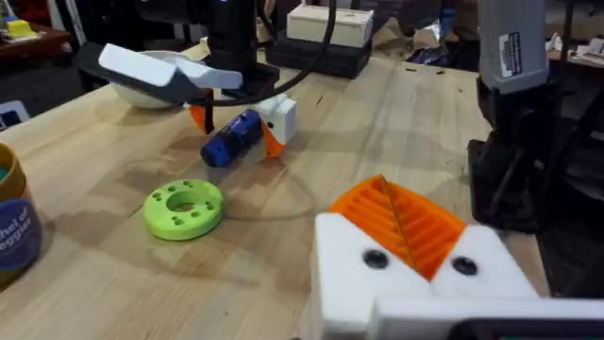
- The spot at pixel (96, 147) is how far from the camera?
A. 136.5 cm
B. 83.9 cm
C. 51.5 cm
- C
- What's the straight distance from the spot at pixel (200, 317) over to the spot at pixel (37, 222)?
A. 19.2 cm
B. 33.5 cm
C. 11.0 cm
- A
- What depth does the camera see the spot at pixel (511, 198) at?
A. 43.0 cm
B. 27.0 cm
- A
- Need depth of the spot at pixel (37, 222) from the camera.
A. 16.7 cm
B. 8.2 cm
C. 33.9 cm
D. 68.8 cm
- C
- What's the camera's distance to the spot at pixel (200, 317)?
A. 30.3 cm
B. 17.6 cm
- A
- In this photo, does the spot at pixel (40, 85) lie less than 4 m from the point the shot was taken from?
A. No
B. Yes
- B
